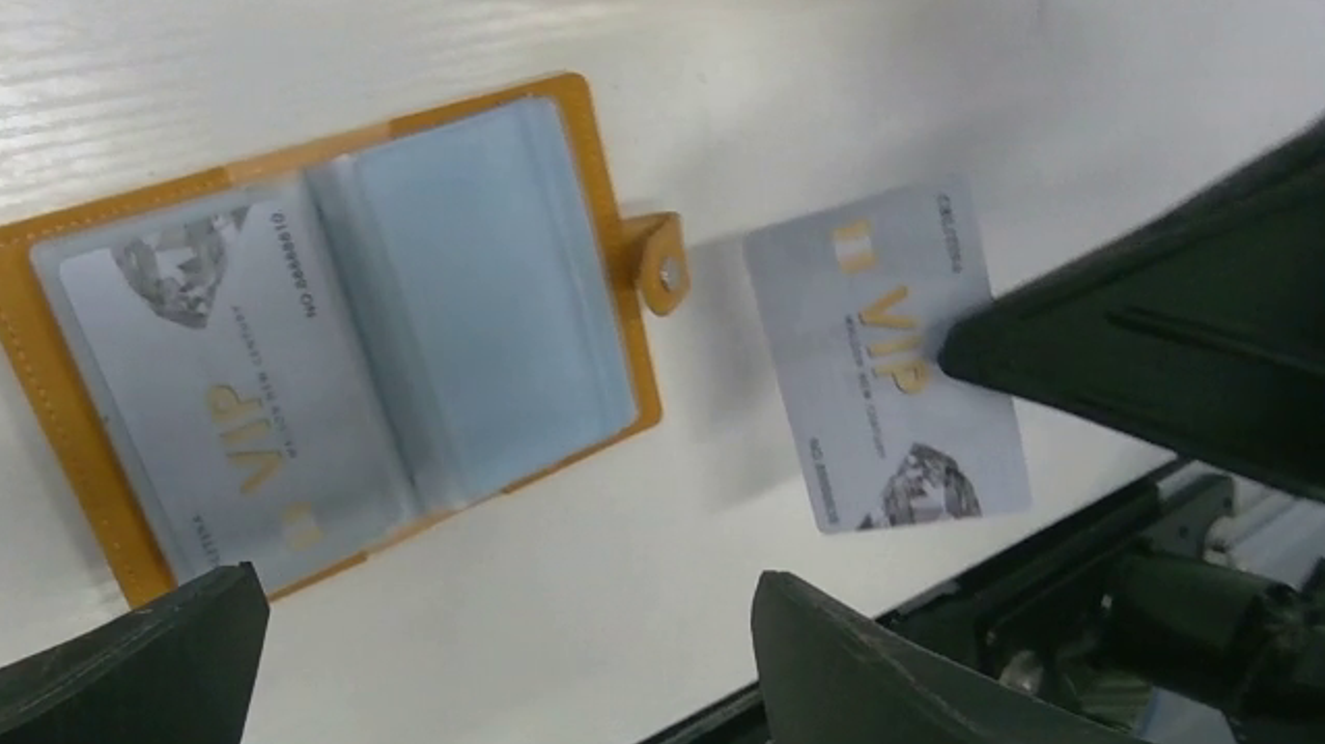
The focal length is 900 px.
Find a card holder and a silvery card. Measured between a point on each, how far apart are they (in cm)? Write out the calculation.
Card holder: at (322, 330), depth ~ 21.8 cm
Silvery card: at (865, 270), depth ~ 21.1 cm
Gap across the image ~ 13.0 cm
Depth gap = 21.8 - 21.1 = 0.7 cm
Straight-line distance = sqrt(gap across the image**2 + depth gap**2) = sqrt(13.0**2 + 0.7**2) = 13.0 cm
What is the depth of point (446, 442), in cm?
23.8
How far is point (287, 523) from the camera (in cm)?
22.3
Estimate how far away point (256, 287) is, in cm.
20.8
